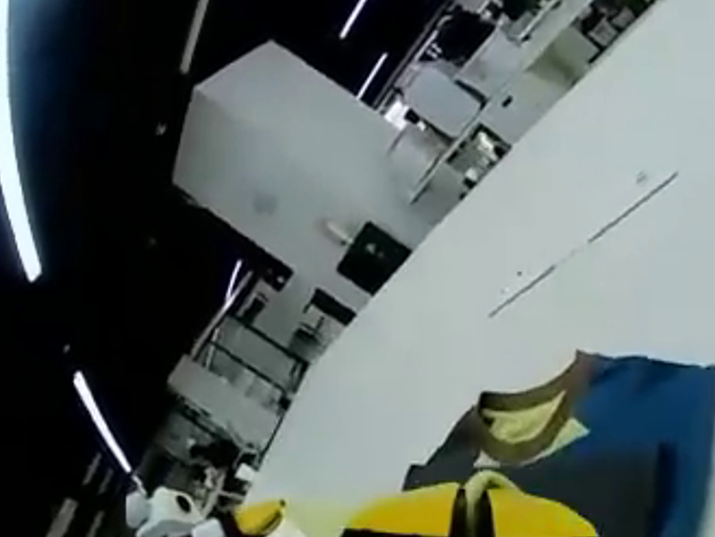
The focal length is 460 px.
please estimate depth for the surface at (322, 388)
[cm] A rough figure will do. Use a full sentence.
=> The distance between the lens and the surface at (322, 388) is 143cm.
I want to know how far the garment seen at (653, 448) is from the camera. [cm] A rough figure will do. Use a full sentence.
=> From the look of it, the garment seen at (653, 448) is 19cm from the camera.
So how far away from us is the surface at (300, 129) in this picture? [cm] A rough figure will do. Use a full sentence.
=> The surface at (300, 129) sits 310cm from the camera.
What's the camera depth reading for the surface at (416, 81)? [cm] A rough figure will do. Use a full sentence.
=> Measured from the camera, the surface at (416, 81) is 238cm away.
In this picture, how far from the camera is the surface at (709, 209)? [cm] A rough figure will do. Use a full sentence.
=> From where the picture was taken, the surface at (709, 209) is about 27cm away.
I wonder if the surface at (151, 511) is further away from the camera than the surface at (461, 368). Write 1 for yes and 0 for no.
=> 0
